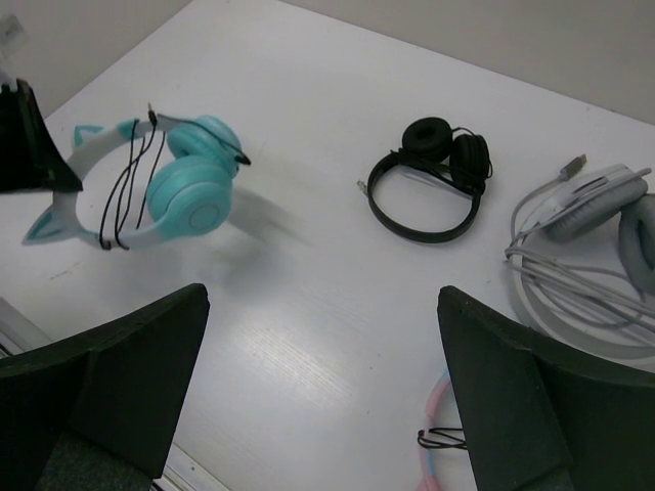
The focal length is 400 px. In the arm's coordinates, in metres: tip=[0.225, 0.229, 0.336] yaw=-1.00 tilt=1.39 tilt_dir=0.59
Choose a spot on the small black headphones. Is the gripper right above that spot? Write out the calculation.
Small black headphones: pixel (428, 143)
Going straight down, the gripper lands at: (360, 409)
Gap right in the image ~ 0.098 m
Gap up in the image ~ 0.317 m
Image right, in the arm's axes = (cos(yaw), sin(yaw)) = (cos(-1.00), sin(-1.00)) = (0.540, -0.841)
Image up, in the arm's axes = (-sin(yaw), cos(yaw)) = (0.841, 0.540)
Move = gap right * image right + gap up * image up = 0.098 * (0.540, -0.841) + 0.317 * (0.841, 0.540) = (0.320, 0.089) m
Goal = tip + move = (0.225, 0.229) + (0.320, 0.089) = (0.545, 0.318) m
Length of the move = sqrt(0.320**2 + 0.089**2) = 0.332 m
Lined up (within 0.02 m)? 0.332 >= 0.02, so no
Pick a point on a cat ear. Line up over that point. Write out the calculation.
Cat ear: pixel (48, 229)
Going straight down, the gripper lands at: (360, 409)
Gap right in the image ~ -0.307 m
Gap up in the image ~ 0.152 m
Image right, in the arm's axes = (cos(yaw), sin(yaw)) = (cos(-1.00), sin(-1.00)) = (0.540, -0.841)
Image up, in the arm's axes = (-sin(yaw), cos(yaw)) = (0.841, 0.540)
Move = gap right * image right + gap up * image up = -0.307 * (0.540, -0.841) + 0.152 * (0.841, 0.540) = (-0.038, 0.340) m
Goal = tip + move = (0.225, 0.229) + (-0.038, 0.340) = (0.187, 0.569) m
Length of the move = sqrt((-0.038)**2 + 0.340**2) = 0.342 m
Lined up before moving (within 0.02 m)? 0.342 >= 0.02, so no
